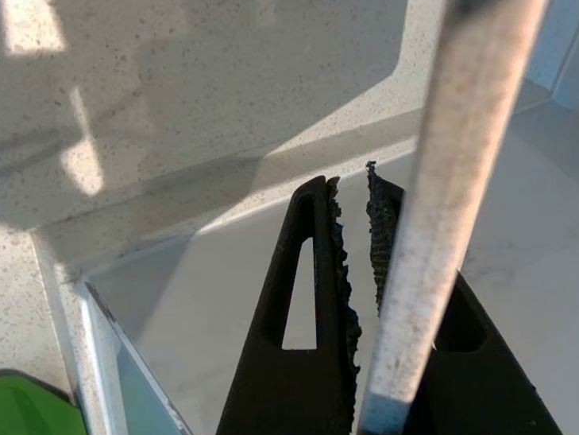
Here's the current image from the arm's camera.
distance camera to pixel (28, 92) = 11.4 inches
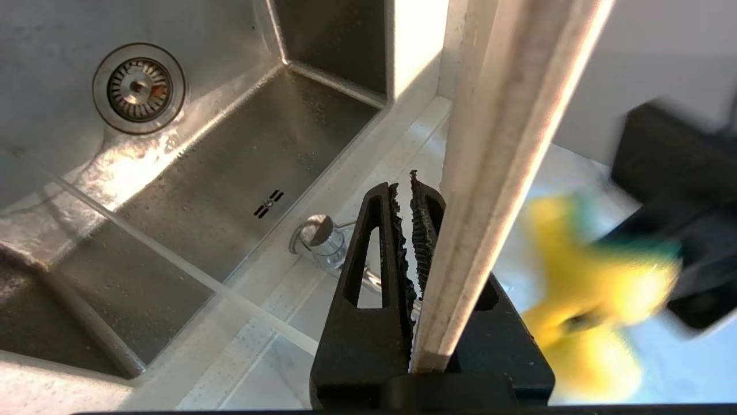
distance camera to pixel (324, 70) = 24.7 inches
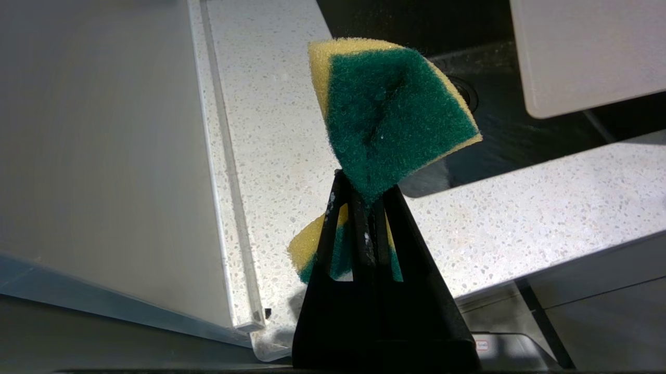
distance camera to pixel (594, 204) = 12.8 inches
